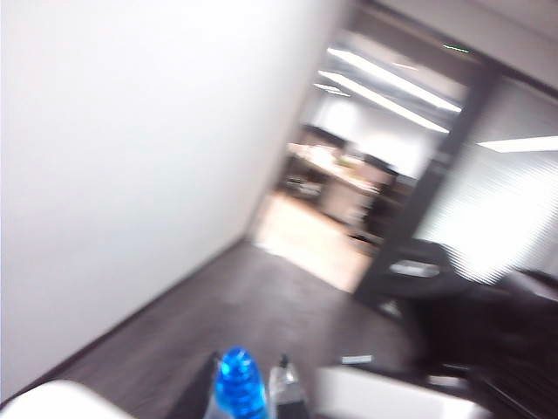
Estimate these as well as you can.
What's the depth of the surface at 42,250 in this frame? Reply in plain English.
By my estimate, the surface at 42,250 is 0.83 m from the camera.
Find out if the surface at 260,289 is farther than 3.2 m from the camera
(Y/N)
N.
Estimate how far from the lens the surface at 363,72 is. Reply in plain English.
Looking through the camera, the surface at 363,72 is about 2.26 m away.
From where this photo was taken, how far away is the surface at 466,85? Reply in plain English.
The distance between the lens and the surface at 466,85 is 2.01 m.
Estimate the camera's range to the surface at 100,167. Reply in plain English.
From the lens, the surface at 100,167 is about 0.86 m away.
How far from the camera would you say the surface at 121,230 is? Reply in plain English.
The range from the camera to the surface at 121,230 is 1.05 m.
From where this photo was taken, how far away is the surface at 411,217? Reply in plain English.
Measured from the camera, the surface at 411,217 is 2.16 m away.
